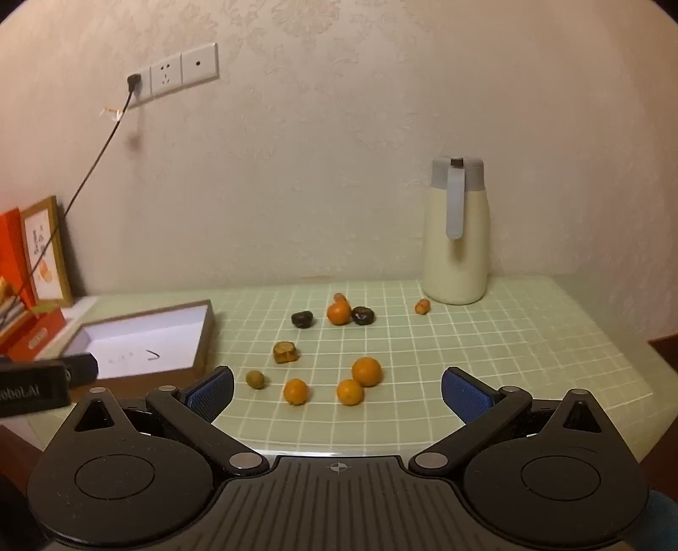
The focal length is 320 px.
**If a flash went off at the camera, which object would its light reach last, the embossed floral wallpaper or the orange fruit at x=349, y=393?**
the embossed floral wallpaper

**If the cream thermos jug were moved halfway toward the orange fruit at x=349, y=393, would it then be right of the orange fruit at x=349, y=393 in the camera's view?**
yes

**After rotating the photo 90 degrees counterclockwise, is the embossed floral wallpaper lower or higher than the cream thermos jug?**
lower

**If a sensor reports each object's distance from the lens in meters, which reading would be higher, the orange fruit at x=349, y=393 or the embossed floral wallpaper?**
the embossed floral wallpaper

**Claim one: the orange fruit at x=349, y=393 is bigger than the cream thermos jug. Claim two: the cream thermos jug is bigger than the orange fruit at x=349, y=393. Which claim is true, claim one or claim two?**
claim two

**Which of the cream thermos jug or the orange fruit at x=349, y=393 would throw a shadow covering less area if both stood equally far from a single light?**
the orange fruit

